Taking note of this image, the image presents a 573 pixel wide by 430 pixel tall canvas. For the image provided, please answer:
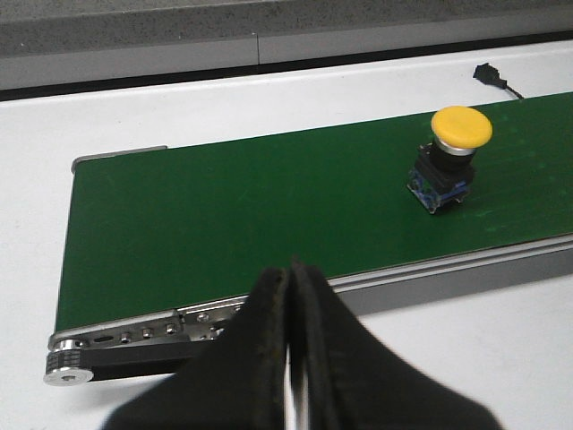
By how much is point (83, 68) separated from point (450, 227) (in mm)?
438

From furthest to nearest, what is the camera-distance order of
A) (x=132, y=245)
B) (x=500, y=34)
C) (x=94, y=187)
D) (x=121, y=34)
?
(x=500, y=34), (x=121, y=34), (x=94, y=187), (x=132, y=245)

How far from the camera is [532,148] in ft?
1.242

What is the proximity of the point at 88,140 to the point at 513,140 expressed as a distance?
42.3 cm

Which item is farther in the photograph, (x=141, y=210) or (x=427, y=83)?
(x=427, y=83)

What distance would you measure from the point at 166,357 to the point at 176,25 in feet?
1.165

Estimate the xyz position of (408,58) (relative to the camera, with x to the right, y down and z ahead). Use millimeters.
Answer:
(158, -178, 576)

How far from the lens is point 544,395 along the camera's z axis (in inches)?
12.54

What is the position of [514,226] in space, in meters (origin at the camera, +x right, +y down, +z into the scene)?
(0.168, 0.023, 0.328)

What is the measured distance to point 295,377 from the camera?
0.110 metres

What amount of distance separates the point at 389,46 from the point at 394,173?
0.893 ft

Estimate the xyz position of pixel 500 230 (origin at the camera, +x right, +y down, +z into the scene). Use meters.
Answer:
(0.157, 0.026, 0.326)

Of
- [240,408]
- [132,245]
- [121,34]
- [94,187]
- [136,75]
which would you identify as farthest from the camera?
[136,75]

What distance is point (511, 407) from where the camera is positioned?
0.313m

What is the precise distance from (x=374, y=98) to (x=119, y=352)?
1.279 ft

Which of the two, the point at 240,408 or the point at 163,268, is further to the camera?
the point at 163,268

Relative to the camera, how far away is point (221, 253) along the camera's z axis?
0.315 m

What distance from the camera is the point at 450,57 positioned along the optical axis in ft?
1.896

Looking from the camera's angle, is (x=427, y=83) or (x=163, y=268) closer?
(x=163, y=268)

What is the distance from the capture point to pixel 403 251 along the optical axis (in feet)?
1.034

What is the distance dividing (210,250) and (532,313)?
26.3 centimetres

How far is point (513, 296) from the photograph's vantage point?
14.47 inches

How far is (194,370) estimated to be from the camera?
0.224 feet
